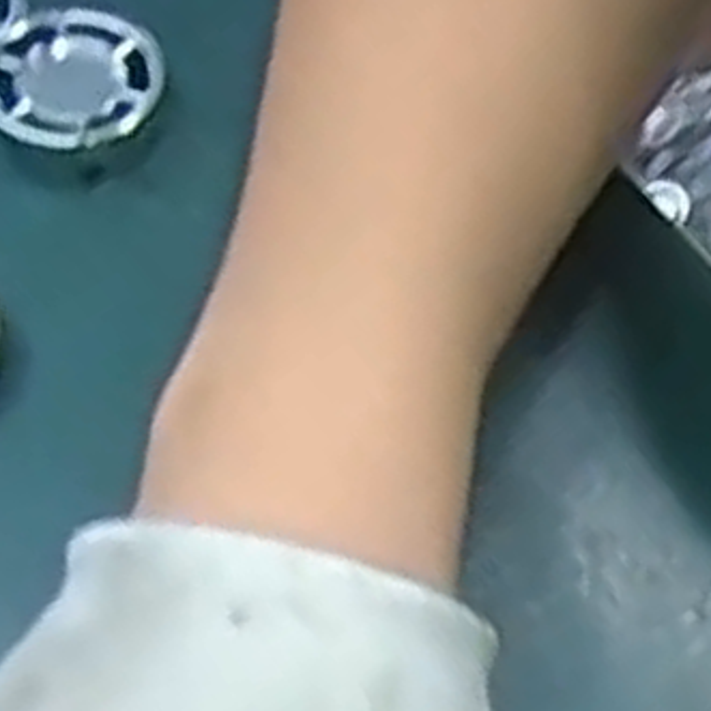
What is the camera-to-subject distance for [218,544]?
235 mm

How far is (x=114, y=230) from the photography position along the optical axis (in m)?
0.371

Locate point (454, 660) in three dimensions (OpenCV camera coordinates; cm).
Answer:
(1.4, 4.3, 23.7)

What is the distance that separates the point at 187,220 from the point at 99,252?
0.066 ft

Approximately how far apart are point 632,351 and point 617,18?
2.61 inches

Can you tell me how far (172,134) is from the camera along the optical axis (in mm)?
380

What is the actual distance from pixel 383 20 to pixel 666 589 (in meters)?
0.118

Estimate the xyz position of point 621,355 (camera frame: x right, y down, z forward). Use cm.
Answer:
(5.4, 0.0, 34.5)

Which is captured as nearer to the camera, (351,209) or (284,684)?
(284,684)

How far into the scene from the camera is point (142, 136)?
0.377m

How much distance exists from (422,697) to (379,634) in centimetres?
1.0

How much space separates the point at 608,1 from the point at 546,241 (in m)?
0.055

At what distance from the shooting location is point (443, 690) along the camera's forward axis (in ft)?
0.762

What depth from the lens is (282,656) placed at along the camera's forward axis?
0.225m

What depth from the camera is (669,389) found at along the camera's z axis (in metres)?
0.344

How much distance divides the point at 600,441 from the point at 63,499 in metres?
0.110

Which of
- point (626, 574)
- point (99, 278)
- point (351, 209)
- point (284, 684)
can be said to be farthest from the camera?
point (99, 278)

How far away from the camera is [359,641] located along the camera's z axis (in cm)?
22.9

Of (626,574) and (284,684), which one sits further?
(626,574)

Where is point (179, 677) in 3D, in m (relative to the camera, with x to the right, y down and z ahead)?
(-0.023, 0.043, 0.224)

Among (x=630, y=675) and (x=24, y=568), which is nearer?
(x=630, y=675)

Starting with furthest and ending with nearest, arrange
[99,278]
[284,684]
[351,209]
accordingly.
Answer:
[99,278], [351,209], [284,684]

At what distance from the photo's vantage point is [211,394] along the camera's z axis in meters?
0.270
